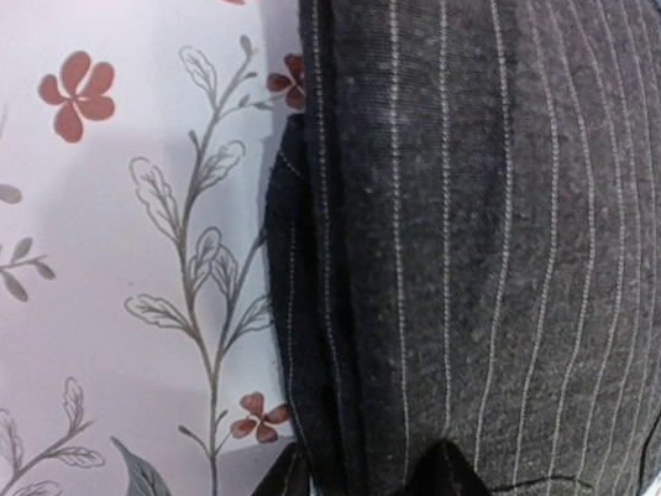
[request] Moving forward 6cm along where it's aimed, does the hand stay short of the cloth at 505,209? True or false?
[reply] False.
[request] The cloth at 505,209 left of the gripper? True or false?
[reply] False.
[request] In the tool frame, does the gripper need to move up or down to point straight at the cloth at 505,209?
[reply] Up.
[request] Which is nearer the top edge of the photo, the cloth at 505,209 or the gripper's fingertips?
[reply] The cloth at 505,209.
